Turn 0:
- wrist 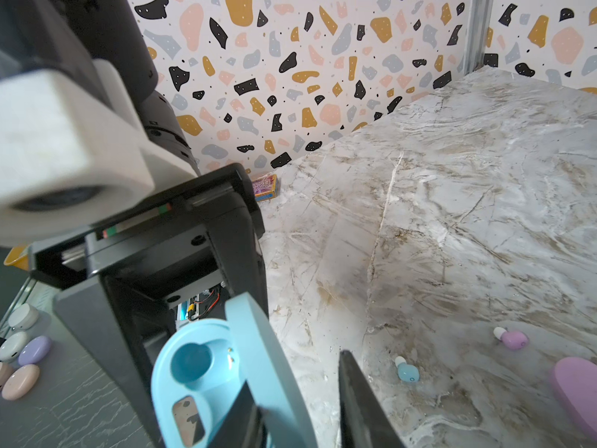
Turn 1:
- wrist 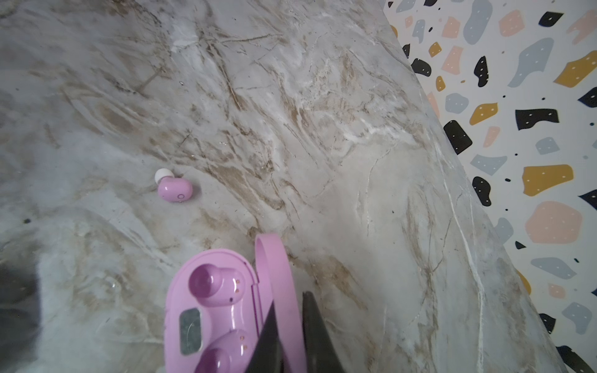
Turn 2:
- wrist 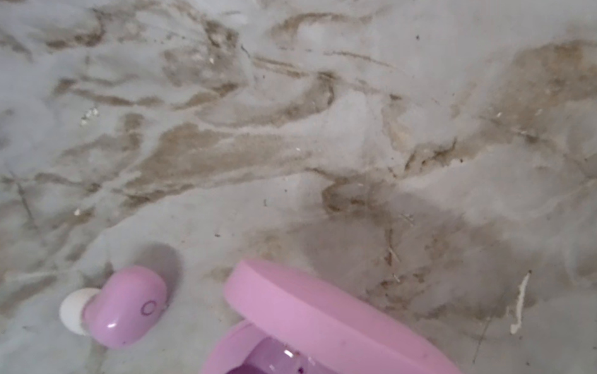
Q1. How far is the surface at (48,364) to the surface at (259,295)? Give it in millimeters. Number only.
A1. 88

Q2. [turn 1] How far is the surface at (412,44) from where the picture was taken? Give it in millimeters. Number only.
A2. 432

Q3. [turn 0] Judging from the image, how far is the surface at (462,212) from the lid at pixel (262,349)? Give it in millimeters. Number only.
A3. 414

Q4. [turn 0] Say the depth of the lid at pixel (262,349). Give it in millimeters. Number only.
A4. 71

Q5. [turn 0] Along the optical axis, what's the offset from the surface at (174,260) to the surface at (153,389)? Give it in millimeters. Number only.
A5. -32

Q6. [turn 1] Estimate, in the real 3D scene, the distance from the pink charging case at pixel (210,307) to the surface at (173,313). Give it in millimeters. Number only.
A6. 15

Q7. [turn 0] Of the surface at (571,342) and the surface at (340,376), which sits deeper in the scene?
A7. surface at (571,342)

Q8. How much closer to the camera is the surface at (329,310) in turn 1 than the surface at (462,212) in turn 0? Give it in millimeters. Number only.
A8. 210

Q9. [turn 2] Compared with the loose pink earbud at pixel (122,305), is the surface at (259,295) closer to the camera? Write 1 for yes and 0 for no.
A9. 1

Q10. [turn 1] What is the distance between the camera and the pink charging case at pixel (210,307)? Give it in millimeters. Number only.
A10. 92

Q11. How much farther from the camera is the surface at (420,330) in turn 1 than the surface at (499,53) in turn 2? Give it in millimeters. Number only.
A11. 73

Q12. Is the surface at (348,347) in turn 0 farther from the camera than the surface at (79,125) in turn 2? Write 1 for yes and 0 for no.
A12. 1

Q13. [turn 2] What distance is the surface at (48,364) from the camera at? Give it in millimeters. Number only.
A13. 137

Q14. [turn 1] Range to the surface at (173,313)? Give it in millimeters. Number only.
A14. 88

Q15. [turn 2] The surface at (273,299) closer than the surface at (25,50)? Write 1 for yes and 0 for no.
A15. 1

